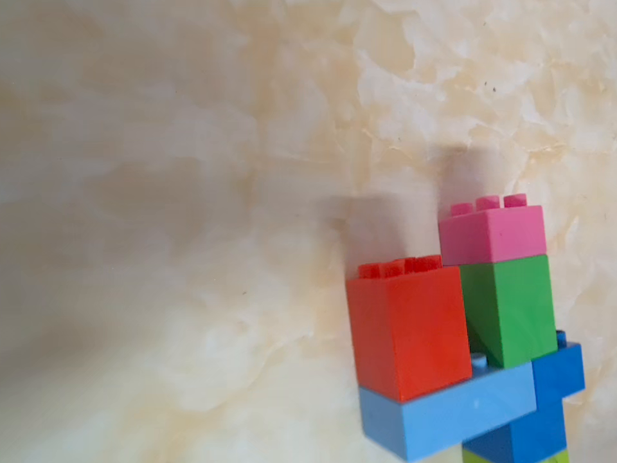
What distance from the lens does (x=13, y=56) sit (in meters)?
0.137

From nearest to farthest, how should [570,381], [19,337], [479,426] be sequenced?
[19,337] < [479,426] < [570,381]

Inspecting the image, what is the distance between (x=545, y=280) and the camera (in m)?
0.172

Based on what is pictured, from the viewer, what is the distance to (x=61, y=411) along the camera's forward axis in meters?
0.132

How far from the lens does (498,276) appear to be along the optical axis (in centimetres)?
16.3

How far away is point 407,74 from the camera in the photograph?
7.39 inches

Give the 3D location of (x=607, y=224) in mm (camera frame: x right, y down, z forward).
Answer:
(181, -4, 236)

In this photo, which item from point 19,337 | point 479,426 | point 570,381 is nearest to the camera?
point 19,337

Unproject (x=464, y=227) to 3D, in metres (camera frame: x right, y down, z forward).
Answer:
(0.067, -0.002, 0.175)

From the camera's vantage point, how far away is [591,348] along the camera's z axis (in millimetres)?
223

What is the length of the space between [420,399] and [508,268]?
63 millimetres

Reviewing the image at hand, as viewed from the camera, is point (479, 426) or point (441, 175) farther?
point (441, 175)

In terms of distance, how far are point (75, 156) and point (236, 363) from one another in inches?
3.00

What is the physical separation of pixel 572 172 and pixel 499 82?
68 millimetres

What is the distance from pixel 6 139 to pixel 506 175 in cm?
19.4

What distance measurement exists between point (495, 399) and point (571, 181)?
0.135m

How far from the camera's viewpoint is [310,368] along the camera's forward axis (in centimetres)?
16.1

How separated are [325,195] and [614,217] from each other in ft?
0.630

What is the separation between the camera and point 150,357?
0.465 ft

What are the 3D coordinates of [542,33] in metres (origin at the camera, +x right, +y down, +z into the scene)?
(0.127, -0.100, 0.224)

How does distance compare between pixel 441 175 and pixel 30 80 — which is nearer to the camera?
pixel 30 80

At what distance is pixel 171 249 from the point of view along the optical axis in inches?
5.79
